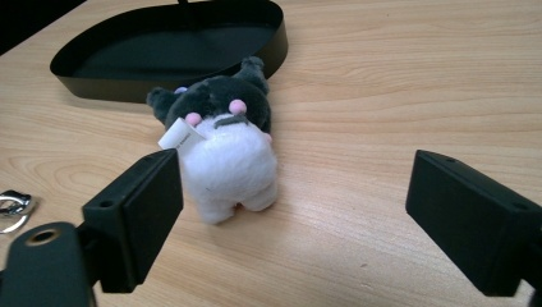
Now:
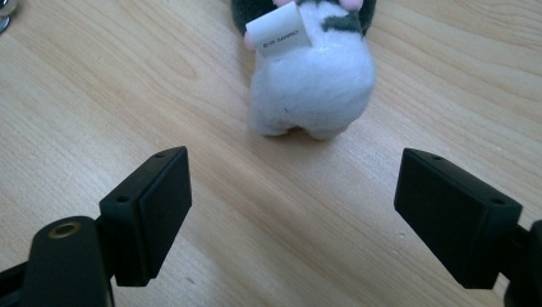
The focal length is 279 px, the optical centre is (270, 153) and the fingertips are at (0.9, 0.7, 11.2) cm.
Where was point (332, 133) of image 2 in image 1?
[263, 199]
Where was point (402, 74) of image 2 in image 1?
[316, 142]
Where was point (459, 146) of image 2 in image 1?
[383, 173]
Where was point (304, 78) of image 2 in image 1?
[207, 160]
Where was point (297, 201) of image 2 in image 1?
[258, 271]
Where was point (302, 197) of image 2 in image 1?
[261, 265]
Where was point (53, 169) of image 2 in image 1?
out of view
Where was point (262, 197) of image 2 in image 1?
[227, 278]
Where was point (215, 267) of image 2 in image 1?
out of view
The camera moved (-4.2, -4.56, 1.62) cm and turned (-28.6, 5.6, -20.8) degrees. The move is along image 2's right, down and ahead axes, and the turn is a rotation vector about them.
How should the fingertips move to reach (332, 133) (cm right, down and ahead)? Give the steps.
Match in image 1: (263, 199)
Lens distortion: small
With the camera's turn undone = (263, 199) rotated by (28.6, -5.6, 20.8) degrees = (244, 47)
Disparity in x = 244 - 332 = -88 px
Pixels from centre = 244 - 270 = -26 px
Depth = (focal length × move right - pixels from centre × move ahead) / disparity = (279 × (-4.2) - (-26) × 1.62) / (-88) = (-1171.8 - (-42.12)) / (-88) = -1129.68 / (-88) = 12.8 cm
Right of the camera = (x - centre x) × depth / focal length = (332 - 270) × 12.8 / 279 = 2.8 cm
Down from the camera = (y - centre y) × depth / focal length = (133 - 153) × 12.8 / 279 = -0.9 cm
Offset = (right, down, depth) - fingertips = (2.8, -0.9, 12.8) - (0.9, 0.7, 11.2) = (1.9, -1.6, 1.6) cm
If I closed now, would that point be between the fingertips? no
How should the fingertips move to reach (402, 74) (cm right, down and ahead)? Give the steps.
Match in image 1: (316, 142)
Lens distortion: small
With the camera's turn undone = (316, 142) rotated by (28.6, -5.6, 20.8) degrees = (322, 7)
Disparity in x = 322 - 402 = -80 px
Pixels from centre = 322 - 270 = 52 px
Depth = (focal length × move right - pixels from centre × move ahead) / disparity = (279 × (-4.2) - 52 × 1.62) / (-80) = (-1171.8 - 84.24) / (-80) = -1256.04 / (-80) = 15.7 cm
Right of the camera = (x - centre x) × depth / focal length = (402 - 270) × 15.7 / 279 = 7.4 cm
Down from the camera = (y - centre y) × depth / focal length = (74 - 153) × 15.7 / 279 = -4.4 cm
Offset = (right, down, depth) - fingertips = (7.4, -4.4, 15.7) - (0.9, 0.7, 11.2) = (6.5, -5.1, 4.5) cm
If I closed now, would that point be between the fingertips? no
